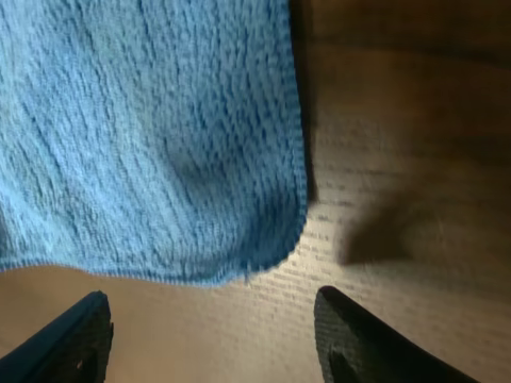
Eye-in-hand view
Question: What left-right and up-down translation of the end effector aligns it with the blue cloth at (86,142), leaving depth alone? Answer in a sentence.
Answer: Jog 1.6 in to the left and 1.4 in up.

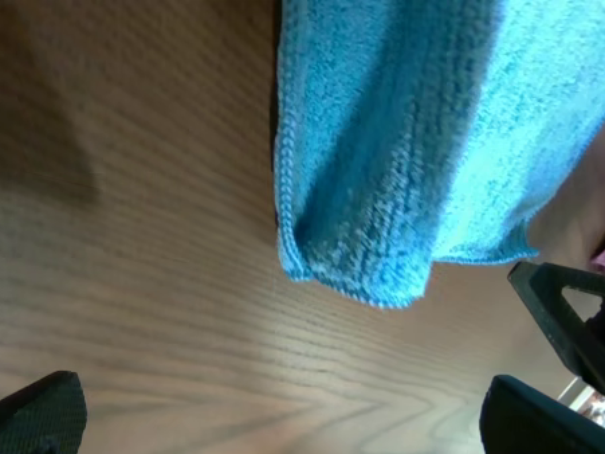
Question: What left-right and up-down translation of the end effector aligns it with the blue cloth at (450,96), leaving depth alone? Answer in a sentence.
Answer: Jog 1.8 in to the right and 2.2 in up.

